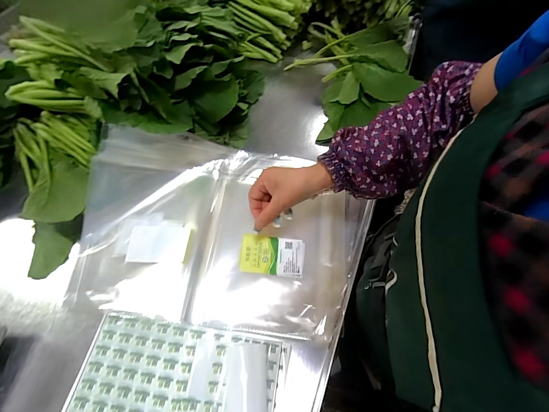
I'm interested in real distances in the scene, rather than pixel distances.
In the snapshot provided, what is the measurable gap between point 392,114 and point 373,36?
0.44m

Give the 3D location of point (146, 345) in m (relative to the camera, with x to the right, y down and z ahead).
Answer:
(-0.187, 0.203, 0.392)

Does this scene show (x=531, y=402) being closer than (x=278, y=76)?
Yes

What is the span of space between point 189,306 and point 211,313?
3.5 cm

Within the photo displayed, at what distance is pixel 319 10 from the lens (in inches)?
28.86

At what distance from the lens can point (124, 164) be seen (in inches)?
17.32

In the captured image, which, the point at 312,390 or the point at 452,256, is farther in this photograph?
the point at 312,390

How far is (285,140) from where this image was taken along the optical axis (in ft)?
1.93

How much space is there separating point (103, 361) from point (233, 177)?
0.35 m

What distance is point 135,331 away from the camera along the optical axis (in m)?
0.40

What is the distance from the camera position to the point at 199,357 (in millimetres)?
370

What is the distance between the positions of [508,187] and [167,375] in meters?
0.43

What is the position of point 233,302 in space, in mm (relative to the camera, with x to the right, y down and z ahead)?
(-64, 148, 415)

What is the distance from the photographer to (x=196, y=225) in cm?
46.2

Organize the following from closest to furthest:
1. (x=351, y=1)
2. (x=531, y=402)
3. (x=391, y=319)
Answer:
(x=531, y=402) → (x=391, y=319) → (x=351, y=1)

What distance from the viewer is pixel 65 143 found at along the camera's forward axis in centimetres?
52.8

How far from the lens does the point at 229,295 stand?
420 millimetres

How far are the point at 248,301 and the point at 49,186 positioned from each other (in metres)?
0.41

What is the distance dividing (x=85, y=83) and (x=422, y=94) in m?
0.50

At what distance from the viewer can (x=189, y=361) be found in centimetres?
37.2

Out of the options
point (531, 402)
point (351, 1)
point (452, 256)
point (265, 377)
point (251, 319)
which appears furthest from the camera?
point (351, 1)

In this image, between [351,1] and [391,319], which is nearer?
[391,319]

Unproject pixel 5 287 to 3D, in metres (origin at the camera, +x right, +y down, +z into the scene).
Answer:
(-0.445, 0.135, 0.447)
